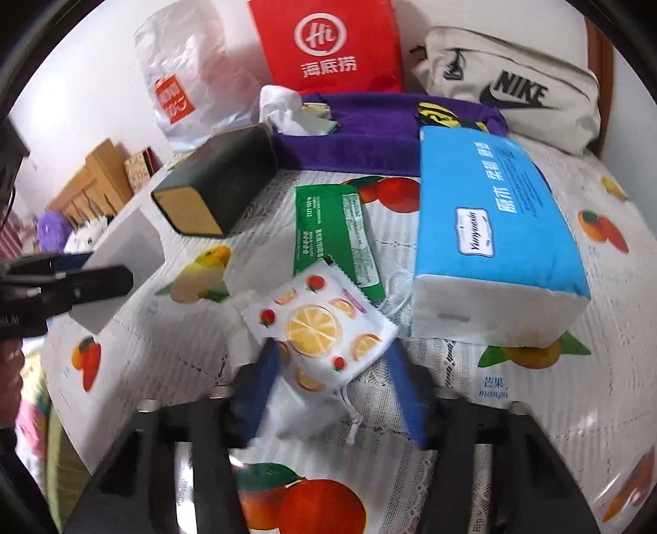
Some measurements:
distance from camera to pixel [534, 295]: 7.6 centimetres
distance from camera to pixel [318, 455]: 10.0 centimetres
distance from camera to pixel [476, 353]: 11.6 centimetres
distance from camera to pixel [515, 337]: 10.2 centimetres
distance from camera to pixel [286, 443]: 10.5 centimetres
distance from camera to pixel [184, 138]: 39.8 centimetres
